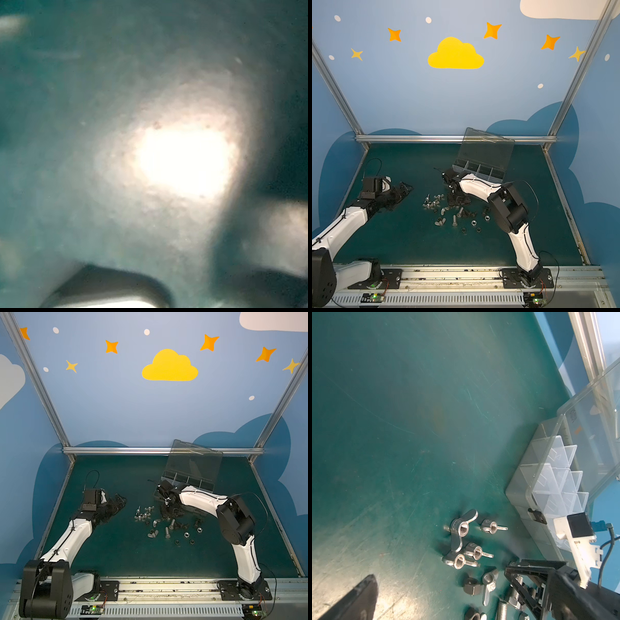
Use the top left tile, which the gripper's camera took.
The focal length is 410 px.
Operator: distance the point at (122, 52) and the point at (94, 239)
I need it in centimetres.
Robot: ~4.7 centimetres
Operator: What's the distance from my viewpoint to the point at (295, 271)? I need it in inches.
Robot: ~3.7 inches
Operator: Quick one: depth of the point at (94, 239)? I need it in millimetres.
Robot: ~116 millimetres
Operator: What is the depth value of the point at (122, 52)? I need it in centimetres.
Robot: ~9.1 centimetres
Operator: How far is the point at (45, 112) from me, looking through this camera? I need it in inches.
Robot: ~4.2 inches
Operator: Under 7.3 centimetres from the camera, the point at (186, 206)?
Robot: no
